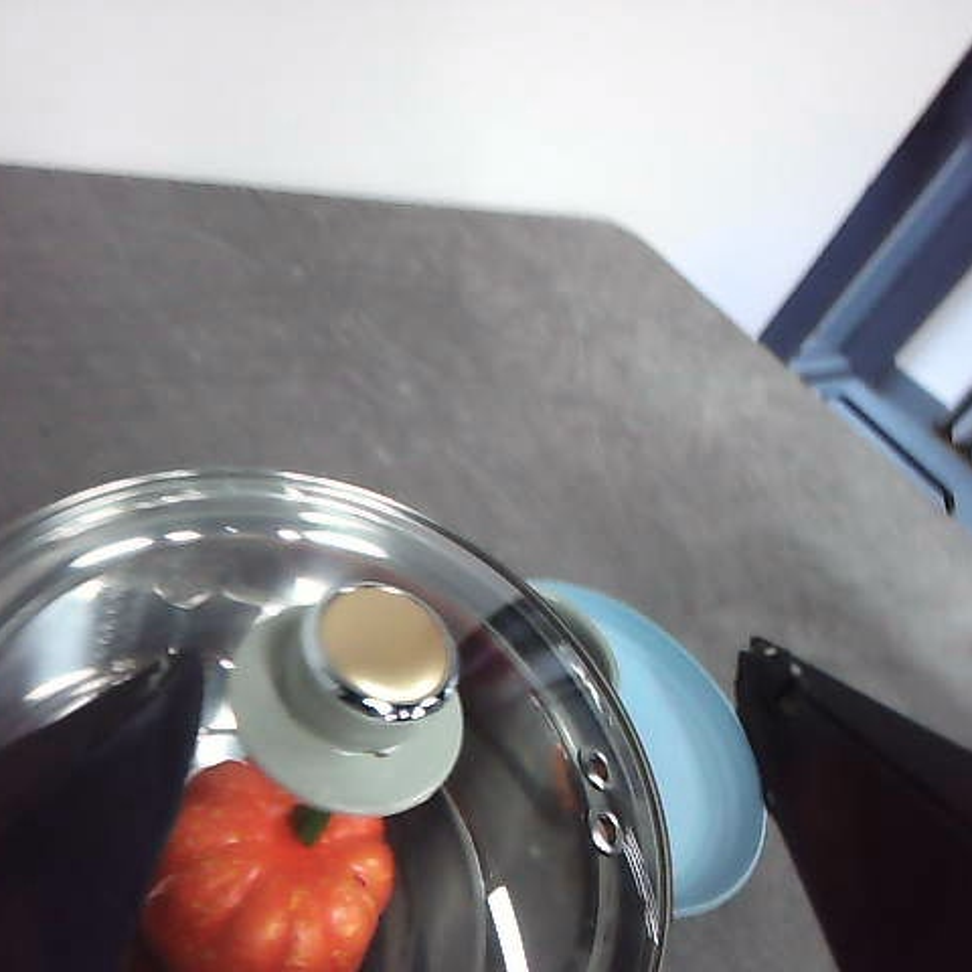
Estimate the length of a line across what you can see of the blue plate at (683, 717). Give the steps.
Physical size ≈ 18.3 cm
Edges: (611, 598), (738, 889)
Size in the image = √((738 - 611)² + (889 - 598)²) = 318 px
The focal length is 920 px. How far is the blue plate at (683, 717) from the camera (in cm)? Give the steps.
Depth = focal length × physical size / size in the image = 920 × 18.3 / 318 = 52.9 cm
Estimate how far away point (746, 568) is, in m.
0.716
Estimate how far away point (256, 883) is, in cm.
27.8
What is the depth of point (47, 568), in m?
0.296
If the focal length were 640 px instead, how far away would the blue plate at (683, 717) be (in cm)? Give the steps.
Depth = focal length × physical size / size in the image = 640 × 18.3 / 318 = 36.8 cm
